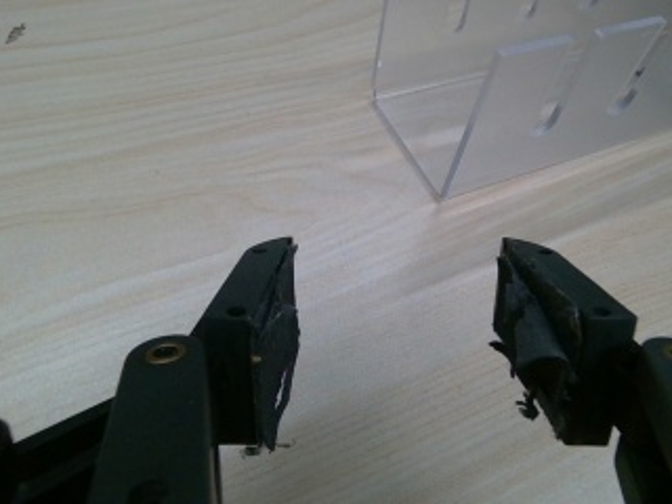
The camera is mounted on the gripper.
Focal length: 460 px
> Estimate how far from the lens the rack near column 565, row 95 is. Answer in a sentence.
The depth is 6.1 in.
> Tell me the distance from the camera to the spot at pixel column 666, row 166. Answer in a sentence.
I'd estimate 8.1 in.
